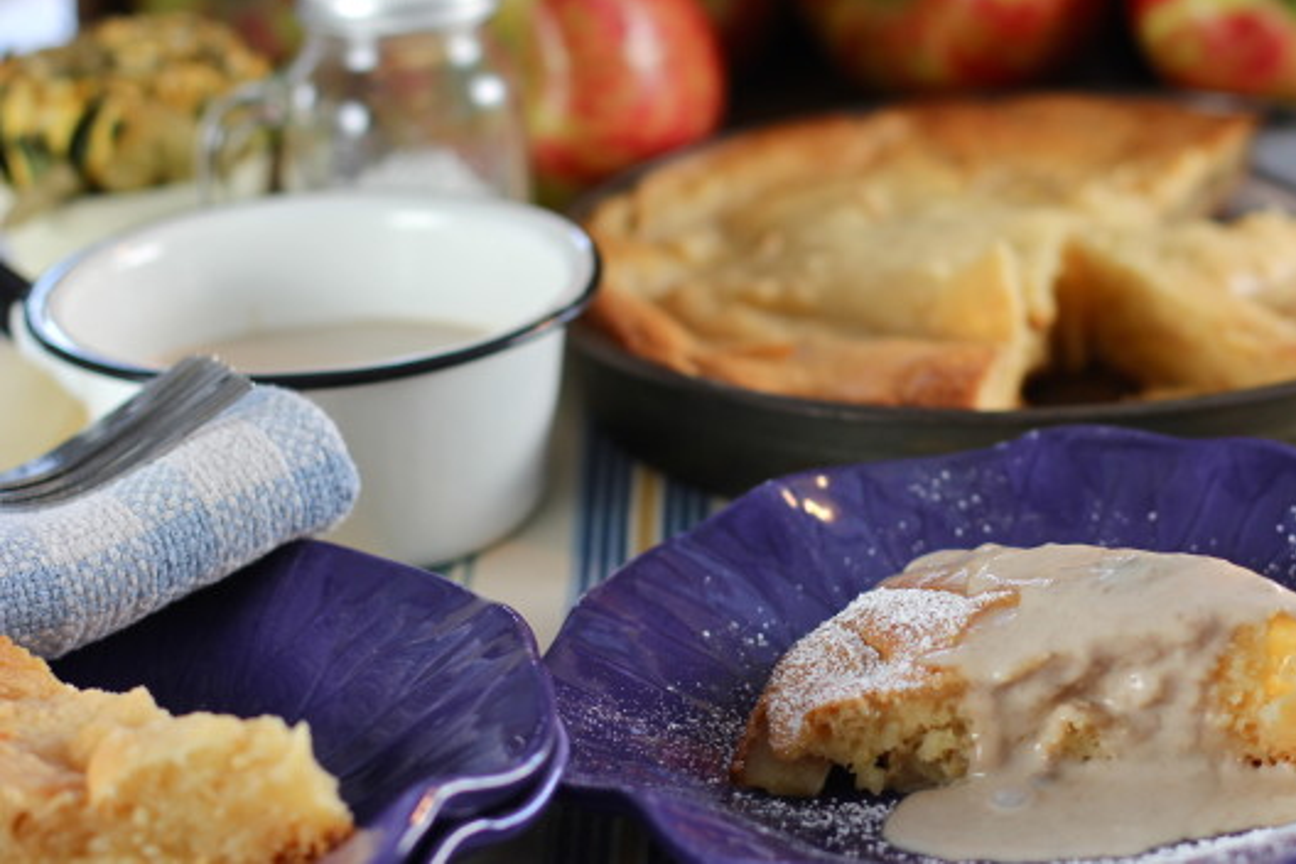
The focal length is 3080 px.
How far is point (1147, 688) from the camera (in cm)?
50.7
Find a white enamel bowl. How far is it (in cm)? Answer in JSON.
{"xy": [347, 273], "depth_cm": 63.1}
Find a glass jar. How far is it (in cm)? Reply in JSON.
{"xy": [379, 84], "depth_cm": 69.1}
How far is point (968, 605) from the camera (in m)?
0.52
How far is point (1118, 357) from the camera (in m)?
0.69
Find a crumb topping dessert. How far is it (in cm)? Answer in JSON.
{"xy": [1019, 256], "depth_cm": 67.6}
